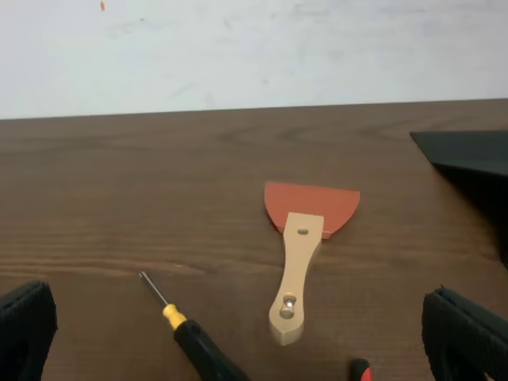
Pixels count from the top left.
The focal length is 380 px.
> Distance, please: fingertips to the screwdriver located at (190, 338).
18.0cm, roughly.
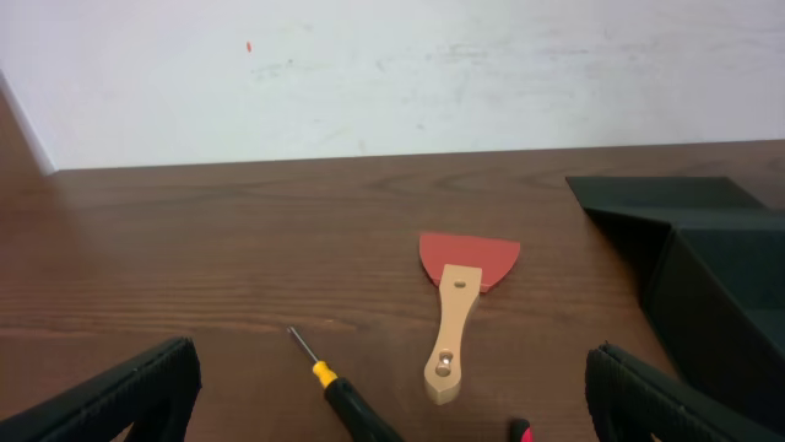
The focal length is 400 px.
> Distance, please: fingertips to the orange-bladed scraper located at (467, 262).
27.6cm, roughly.
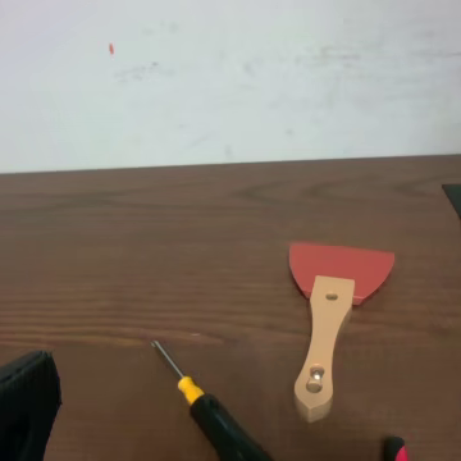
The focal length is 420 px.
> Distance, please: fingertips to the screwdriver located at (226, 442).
17.0cm, roughly.
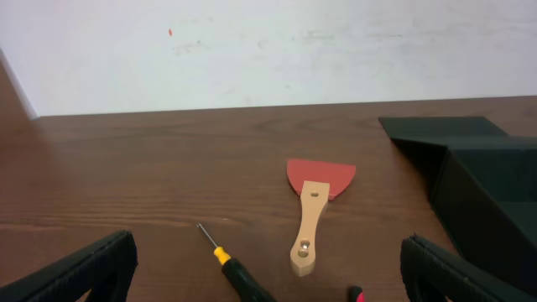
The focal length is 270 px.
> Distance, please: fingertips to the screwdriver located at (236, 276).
17.8cm, roughly.
